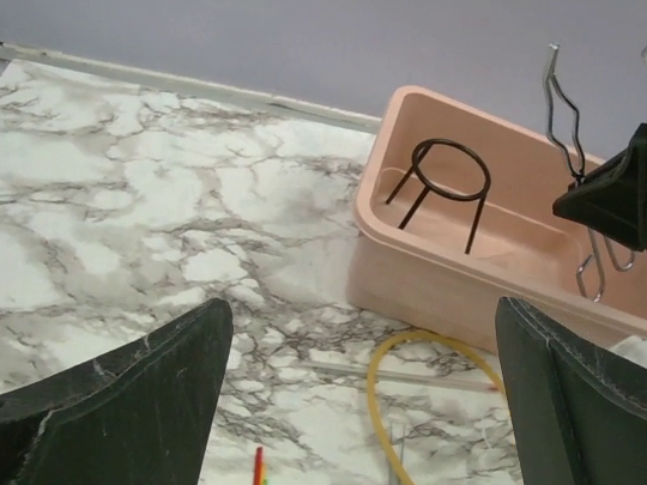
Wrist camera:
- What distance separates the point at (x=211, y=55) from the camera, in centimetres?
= 67.7
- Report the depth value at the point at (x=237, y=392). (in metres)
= 0.451
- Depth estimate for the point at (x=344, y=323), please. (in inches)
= 20.1
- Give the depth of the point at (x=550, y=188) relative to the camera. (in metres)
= 0.548
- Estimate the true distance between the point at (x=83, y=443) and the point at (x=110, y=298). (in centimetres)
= 43.1
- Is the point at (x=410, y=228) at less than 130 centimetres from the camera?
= Yes
